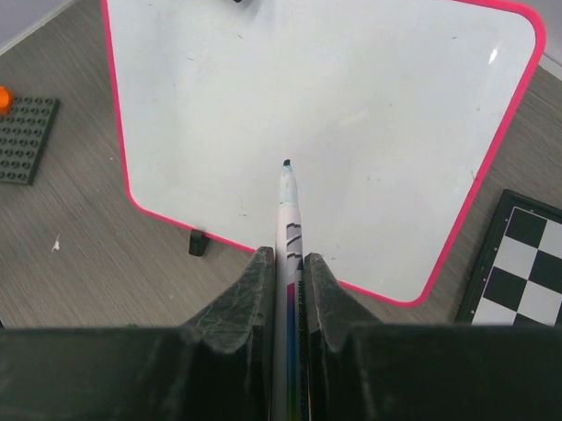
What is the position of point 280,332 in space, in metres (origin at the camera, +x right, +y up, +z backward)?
(0.000, -0.034, -0.109)

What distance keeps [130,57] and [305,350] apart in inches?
14.16

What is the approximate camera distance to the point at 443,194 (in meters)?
0.323

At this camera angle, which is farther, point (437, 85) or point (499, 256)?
point (499, 256)

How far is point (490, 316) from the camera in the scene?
387mm

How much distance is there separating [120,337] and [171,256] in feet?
1.501

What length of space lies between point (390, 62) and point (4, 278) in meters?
0.506

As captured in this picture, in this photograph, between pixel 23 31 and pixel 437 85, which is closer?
pixel 437 85

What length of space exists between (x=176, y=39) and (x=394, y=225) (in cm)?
25.2

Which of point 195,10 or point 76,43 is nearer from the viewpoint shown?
point 195,10

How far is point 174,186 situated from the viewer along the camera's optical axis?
43.6cm

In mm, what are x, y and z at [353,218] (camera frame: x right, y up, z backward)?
(68, -7, -369)

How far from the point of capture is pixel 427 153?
31.2cm

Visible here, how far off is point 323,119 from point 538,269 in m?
0.274

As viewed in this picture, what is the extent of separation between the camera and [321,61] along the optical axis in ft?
1.013

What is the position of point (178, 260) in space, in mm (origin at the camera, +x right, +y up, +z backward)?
(-119, -59, -472)

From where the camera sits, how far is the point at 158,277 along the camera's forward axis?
0.470 meters

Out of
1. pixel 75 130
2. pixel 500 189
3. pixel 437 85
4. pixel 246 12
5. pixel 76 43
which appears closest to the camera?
pixel 437 85

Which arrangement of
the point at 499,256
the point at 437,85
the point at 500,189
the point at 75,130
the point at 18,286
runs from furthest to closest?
the point at 75,130
the point at 18,286
the point at 500,189
the point at 499,256
the point at 437,85

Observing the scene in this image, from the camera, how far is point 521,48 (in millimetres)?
254

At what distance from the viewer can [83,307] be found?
471 millimetres

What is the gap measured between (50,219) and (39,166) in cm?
8.0

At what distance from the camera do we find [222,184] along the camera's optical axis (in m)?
0.409
